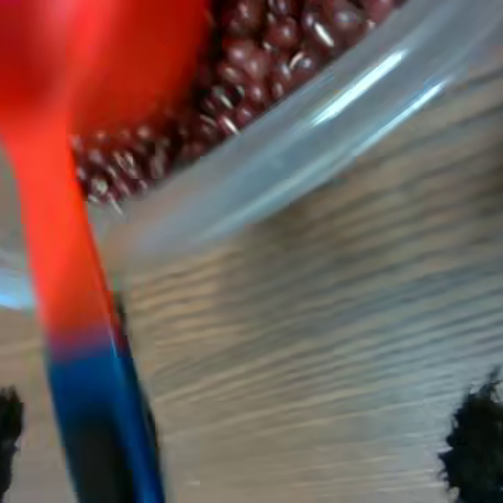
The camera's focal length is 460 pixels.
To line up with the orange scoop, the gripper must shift left.
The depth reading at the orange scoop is 8.0cm.
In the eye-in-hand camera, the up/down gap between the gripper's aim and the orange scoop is 6.8cm up.
